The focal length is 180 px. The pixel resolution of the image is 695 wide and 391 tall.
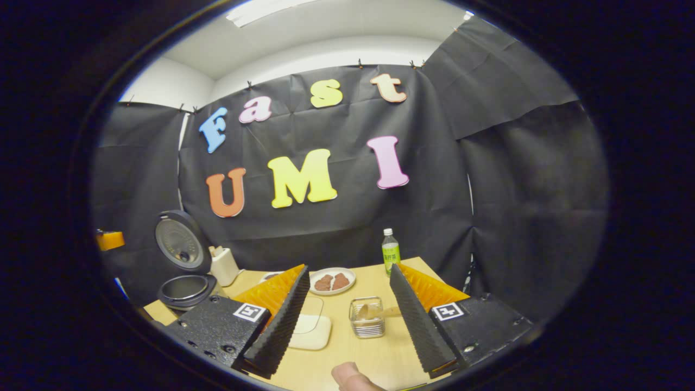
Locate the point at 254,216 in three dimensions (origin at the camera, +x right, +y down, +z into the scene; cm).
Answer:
(-50.4, 11.5, 85.4)

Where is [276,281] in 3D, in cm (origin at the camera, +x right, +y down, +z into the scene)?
(-5.5, 7.3, 11.3)

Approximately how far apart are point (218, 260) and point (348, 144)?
904mm

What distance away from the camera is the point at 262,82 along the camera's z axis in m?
0.844

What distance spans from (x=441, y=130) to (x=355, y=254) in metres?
0.909

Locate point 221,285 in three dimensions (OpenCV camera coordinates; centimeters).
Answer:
(-57.6, 45.4, 53.9)

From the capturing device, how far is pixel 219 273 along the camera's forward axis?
0.548 metres

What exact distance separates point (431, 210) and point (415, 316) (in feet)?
2.833

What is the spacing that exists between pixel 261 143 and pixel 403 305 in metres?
1.029

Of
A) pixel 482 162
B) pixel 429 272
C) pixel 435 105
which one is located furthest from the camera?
pixel 435 105

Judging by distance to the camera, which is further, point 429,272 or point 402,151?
point 402,151

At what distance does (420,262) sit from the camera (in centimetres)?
66.1

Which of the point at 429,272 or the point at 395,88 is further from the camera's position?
the point at 395,88

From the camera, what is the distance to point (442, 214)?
83.1 centimetres

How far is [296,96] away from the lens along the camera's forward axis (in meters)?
0.864

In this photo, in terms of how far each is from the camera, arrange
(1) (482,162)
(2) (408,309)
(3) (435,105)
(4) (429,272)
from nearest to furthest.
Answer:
(2) (408,309), (4) (429,272), (1) (482,162), (3) (435,105)

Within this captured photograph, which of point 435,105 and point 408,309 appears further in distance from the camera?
point 435,105

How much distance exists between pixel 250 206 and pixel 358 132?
0.737 m

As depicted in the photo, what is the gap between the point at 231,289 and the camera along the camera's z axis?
0.542m

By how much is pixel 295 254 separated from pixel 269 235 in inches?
7.31

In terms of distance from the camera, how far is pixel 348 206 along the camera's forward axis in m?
0.860

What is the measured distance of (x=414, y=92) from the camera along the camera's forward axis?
81.4cm

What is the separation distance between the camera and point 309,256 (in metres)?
0.859
